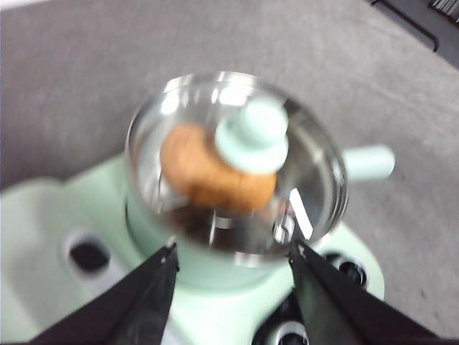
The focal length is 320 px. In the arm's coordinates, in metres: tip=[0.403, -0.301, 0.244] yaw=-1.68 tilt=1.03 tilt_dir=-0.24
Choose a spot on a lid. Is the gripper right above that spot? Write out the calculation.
Lid: at (237, 162)
Where the gripper would land: (194, 338)
Offset right in the picture ≈ 0.009 m
Offset up in the picture ≈ 0.075 m
Picture right, in the arm's axes = (cos(yaw), sin(yaw)) = (cos(-1.68), sin(-1.68)) = (-0.109, -0.994)
Picture up, in the arm's axes = (-sin(yaw), cos(yaw)) = (0.994, -0.109)
Move = offset right × picture right + offset up × picture up = 0.009 × (-0.109, -0.994) + 0.075 × (0.994, -0.109) = (0.074, -0.017) m
Target = tip + move = (0.403, -0.301) + (0.074, -0.017) = (0.477, -0.318) m
Length of the move = √(0.074² + (-0.017)²) = 0.076 m
Lined up (within 0.02 m)? 0.076 ≥ 0.02, so no
